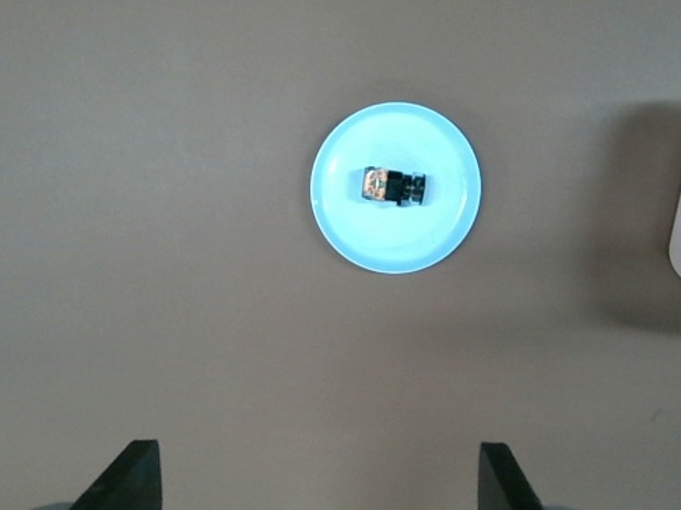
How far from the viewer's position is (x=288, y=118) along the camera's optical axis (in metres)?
0.609

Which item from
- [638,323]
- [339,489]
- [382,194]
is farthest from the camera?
[339,489]

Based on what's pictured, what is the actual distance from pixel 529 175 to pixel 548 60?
4.91 inches

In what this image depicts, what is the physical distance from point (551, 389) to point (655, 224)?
0.732 feet

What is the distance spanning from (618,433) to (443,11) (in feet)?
1.737

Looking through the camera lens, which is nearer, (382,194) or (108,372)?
(382,194)

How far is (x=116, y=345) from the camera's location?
25.60 inches

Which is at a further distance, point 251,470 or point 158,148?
point 251,470

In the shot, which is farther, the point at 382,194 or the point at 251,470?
the point at 251,470

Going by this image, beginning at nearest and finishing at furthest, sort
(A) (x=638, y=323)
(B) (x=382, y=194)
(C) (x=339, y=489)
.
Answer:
(B) (x=382, y=194) < (A) (x=638, y=323) < (C) (x=339, y=489)

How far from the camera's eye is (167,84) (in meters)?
0.611

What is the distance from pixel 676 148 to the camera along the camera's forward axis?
0.591 meters

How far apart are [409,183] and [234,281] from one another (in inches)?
9.07

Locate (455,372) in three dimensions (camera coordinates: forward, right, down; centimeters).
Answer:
(63.4, 13.6, 13.9)

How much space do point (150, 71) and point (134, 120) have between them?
57mm

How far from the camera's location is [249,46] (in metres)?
0.602

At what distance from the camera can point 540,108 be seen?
0.594m

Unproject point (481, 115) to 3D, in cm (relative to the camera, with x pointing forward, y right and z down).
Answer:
(59.8, 15.6, -15.5)

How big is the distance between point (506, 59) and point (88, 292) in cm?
54.7

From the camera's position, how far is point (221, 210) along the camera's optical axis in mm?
625

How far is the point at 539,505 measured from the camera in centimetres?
11.6

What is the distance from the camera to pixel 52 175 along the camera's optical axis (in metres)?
0.629

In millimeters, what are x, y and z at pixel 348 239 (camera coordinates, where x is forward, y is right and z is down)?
(615, 10, -17)
